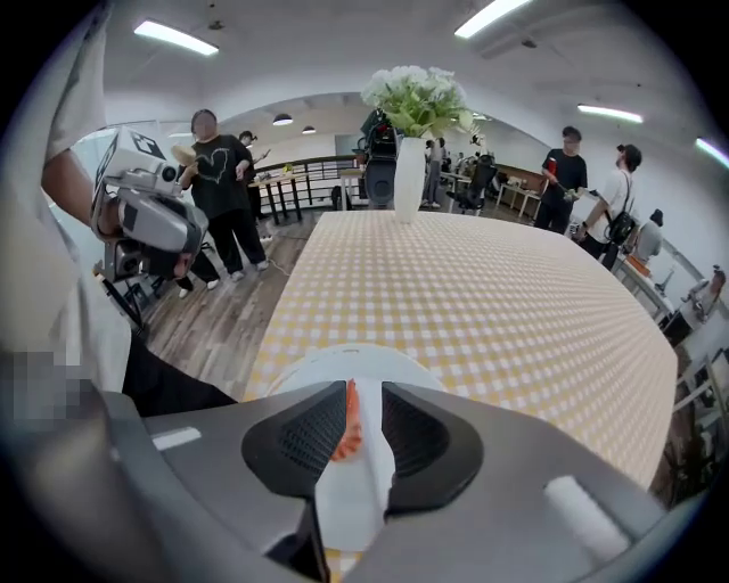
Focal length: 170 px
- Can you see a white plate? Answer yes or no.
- yes
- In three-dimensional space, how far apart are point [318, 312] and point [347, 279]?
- 7.3 centimeters
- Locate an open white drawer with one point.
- not in frame
